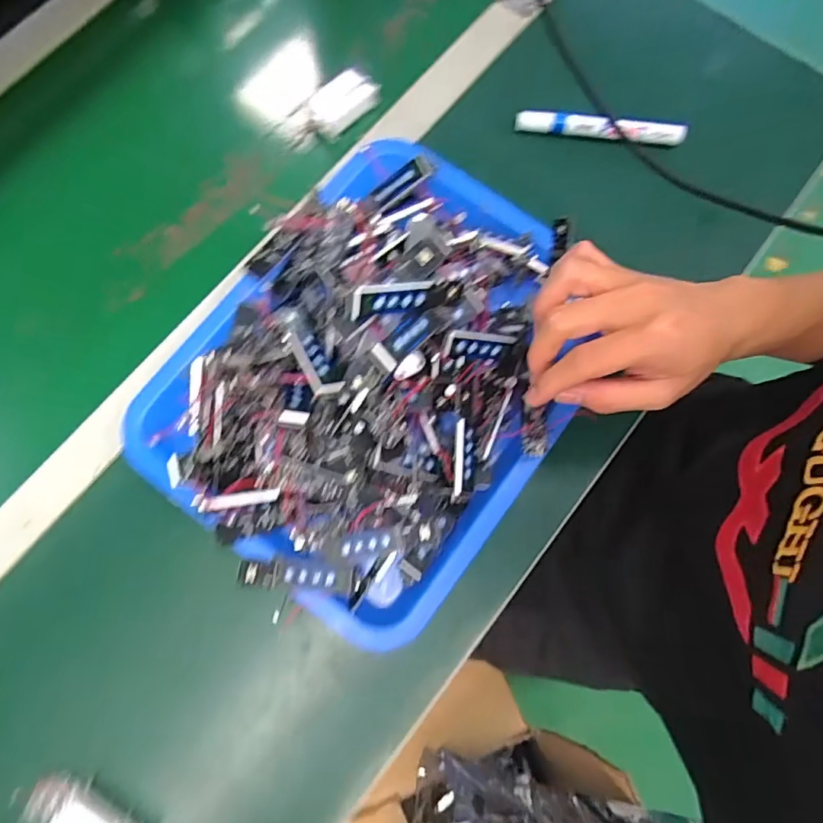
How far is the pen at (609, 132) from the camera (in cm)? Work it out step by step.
Edge pixels: (515, 120), (686, 137)
Real span across the line of sight ≈ 15.1 cm
Apparent span = sqrt((686 - 515)^2 + (137 - 120)^2) = 172 px
Focal length ≈ 530 px
Distance = focal length * real span / apparent span = 530 * 15.1 / 172 = 46.5 cm
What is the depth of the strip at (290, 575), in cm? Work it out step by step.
Edge pixels: (238, 570), (356, 579)
Real span across the line of sight ≈ 7.9 cm
Apparent span = sqrt((356 - 238)^2 + (579 - 570)^2) = 118 px
Distance = focal length * real span / apparent span = 530 * 7.9 / 118 = 35.5 cm
